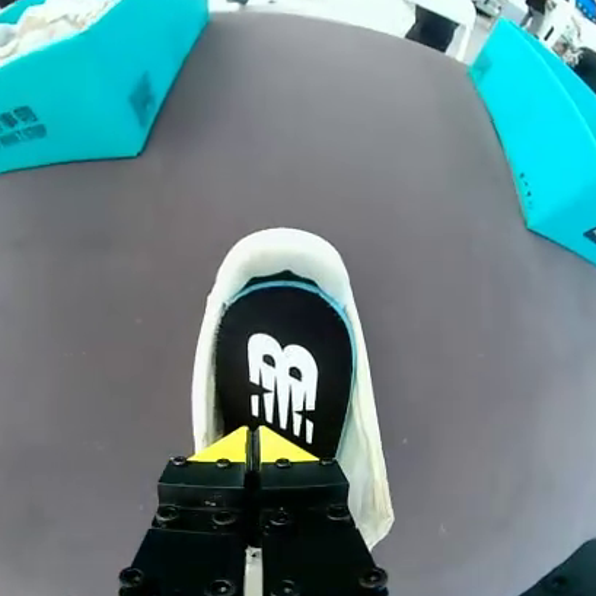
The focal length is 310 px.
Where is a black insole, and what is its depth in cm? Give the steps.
Pixel: (283, 366)
Edge pixels: (216, 370), (351, 370)
Size in pixels = 351 - 216 = 135 px
Actual size ≈ 5.5 cm
Depth = focal length × actual size / size in pixels = 310 × 5.5 / 135 = 12.6 cm
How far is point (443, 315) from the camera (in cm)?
21.4
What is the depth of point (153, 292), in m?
0.217
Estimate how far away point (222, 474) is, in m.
0.078
